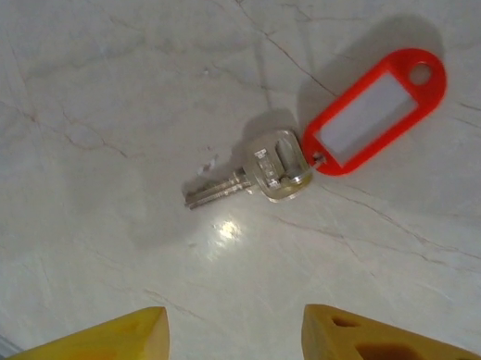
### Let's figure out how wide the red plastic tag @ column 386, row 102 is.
22 mm

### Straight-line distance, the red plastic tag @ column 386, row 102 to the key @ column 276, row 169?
42 mm

